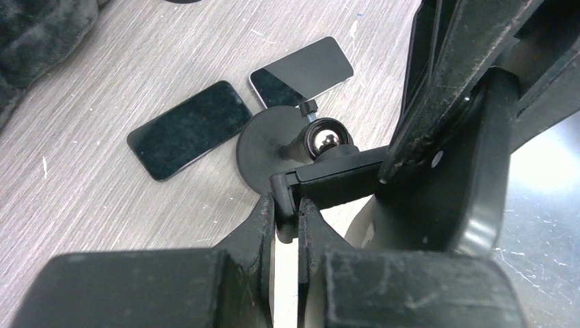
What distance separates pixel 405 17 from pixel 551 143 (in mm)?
332

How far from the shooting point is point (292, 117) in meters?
0.397

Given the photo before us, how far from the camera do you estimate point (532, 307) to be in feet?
1.451

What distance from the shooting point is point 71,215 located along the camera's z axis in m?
0.336

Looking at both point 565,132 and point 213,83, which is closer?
point 213,83

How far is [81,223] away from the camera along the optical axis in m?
0.337

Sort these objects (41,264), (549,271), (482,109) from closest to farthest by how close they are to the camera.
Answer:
(482,109)
(41,264)
(549,271)

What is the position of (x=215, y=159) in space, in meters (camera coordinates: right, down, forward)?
(-0.095, -0.008, 0.380)

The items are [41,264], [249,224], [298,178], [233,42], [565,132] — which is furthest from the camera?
[565,132]

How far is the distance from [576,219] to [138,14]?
0.743 metres

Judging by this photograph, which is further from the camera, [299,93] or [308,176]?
[299,93]

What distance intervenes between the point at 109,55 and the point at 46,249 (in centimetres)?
24.1

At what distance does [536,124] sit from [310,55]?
0.373m

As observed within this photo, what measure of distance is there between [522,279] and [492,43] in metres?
0.521

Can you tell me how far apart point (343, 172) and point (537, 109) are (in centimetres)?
7.3

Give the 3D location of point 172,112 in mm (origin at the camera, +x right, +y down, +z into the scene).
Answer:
(-147, -67, 369)

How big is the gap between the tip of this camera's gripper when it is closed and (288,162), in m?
0.241

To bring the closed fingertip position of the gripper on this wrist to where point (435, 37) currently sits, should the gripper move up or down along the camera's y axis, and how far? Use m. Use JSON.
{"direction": "up", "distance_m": 0.061}

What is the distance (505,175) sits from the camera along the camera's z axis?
2.48 inches

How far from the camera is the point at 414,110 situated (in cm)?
9.8

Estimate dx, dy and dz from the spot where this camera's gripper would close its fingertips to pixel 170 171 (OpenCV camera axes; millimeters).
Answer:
(-142, -11, 209)

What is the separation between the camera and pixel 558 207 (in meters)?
0.484

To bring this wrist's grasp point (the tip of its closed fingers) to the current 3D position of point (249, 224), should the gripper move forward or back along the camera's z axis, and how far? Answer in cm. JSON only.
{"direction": "back", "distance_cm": 4.9}

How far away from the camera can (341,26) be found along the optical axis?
0.447 m

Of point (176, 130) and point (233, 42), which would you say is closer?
point (176, 130)

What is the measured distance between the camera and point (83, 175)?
0.344 metres

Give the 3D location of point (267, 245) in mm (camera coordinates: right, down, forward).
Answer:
(-6, 22, 82)
